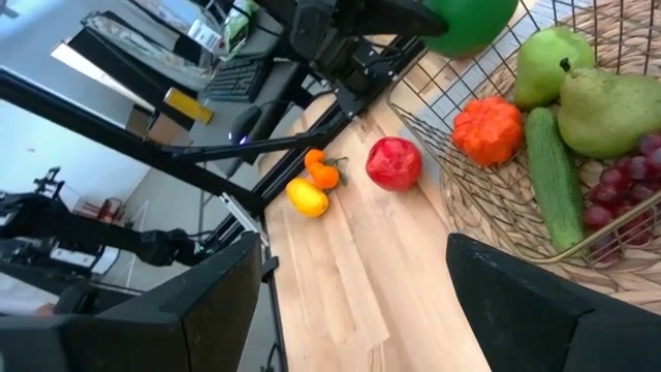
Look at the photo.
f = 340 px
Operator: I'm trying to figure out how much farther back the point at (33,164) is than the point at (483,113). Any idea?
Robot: 4241 millimetres.
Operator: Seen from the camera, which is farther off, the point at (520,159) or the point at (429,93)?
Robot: The point at (429,93).
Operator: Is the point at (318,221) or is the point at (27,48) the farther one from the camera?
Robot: The point at (27,48).
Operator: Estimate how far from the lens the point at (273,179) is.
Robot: 791 millimetres.
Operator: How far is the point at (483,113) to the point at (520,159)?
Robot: 71 millimetres.
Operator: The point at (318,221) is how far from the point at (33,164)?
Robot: 5736 millimetres.
